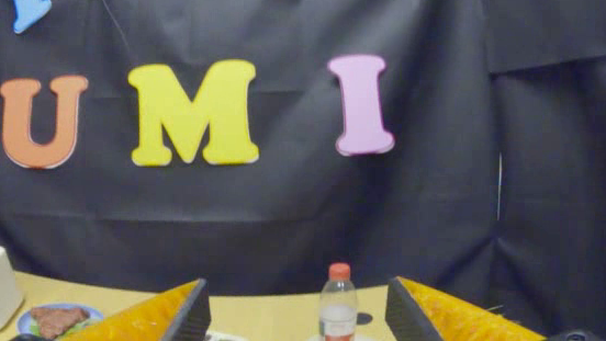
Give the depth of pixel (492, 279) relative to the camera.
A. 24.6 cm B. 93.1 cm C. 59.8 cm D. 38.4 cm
B
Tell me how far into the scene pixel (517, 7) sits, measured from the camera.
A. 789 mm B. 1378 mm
A
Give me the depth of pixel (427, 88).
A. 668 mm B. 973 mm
B
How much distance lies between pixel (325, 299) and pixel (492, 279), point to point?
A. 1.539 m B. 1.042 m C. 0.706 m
C
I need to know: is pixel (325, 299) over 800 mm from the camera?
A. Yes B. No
B
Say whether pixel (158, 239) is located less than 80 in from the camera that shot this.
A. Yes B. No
A
